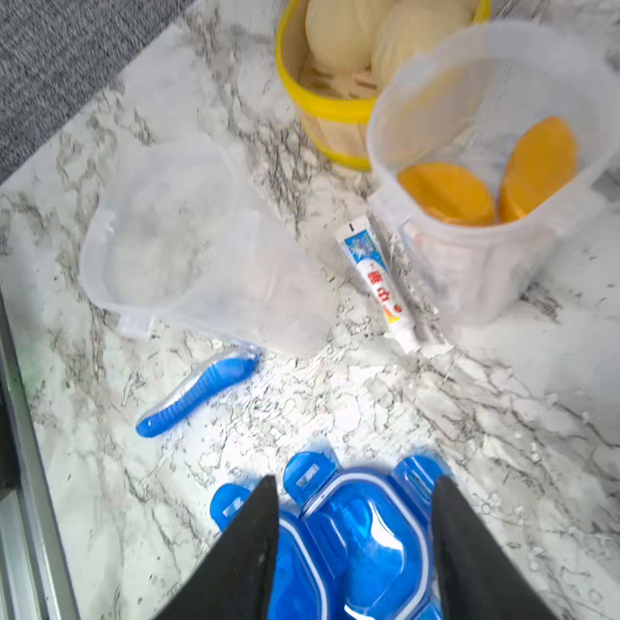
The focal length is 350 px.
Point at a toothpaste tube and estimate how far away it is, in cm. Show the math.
Position in the image: (356, 235)
Opposite edges: (349, 223), (409, 352)
Size in the image = sqrt((409 - 349)^2 + (352 - 223)^2) = 142 px
Real size: about 10.8 cm
Distance from the camera = focal length * real size / size in the image = 350 * 10.8 / 142 = 26.6 cm
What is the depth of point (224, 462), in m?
0.256
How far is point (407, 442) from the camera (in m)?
0.226
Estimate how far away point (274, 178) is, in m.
0.326
